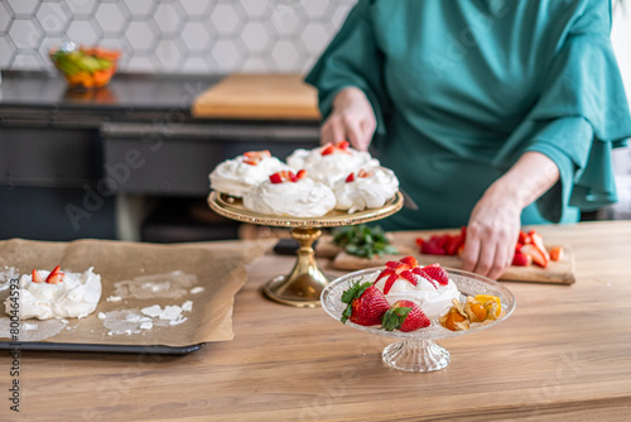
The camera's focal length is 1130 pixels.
### I need to know which is larger in reality, the wooden cutting board leaning at column 449, row 262 or the dessert with strawberry topping at column 57, row 295.
the wooden cutting board leaning

### How far is the dessert with strawberry topping at column 57, row 295 away from the wooden cutting board leaning at column 449, row 262? A rough figure will do. Spell it out.
two feet

### would the fresh strawberry at column 405, row 317 be more than 0.06 feet across
(yes/no)
yes

### Estimate depth: the dessert with strawberry topping at column 57, row 295. A rough figure will do. Spell it out.
five feet

### Camera-to-fresh strawberry at column 405, row 317 range? A rough figure will do. Spell it out.
four feet

